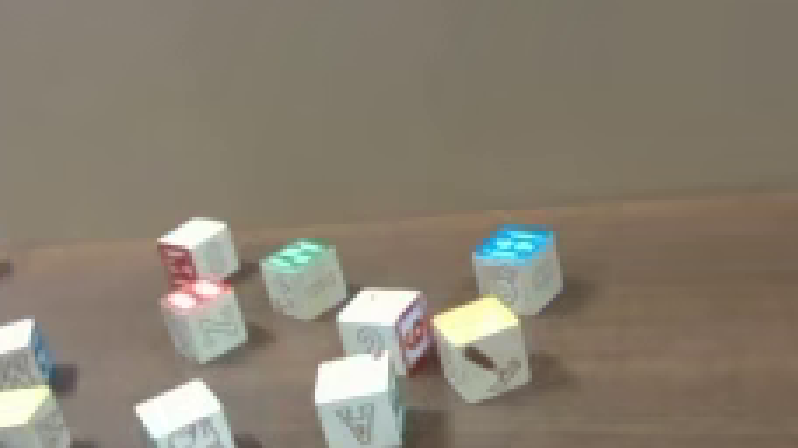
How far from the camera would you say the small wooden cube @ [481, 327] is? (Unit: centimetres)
Close to 47.1 centimetres.
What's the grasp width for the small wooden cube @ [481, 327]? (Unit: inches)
1.4 inches wide.
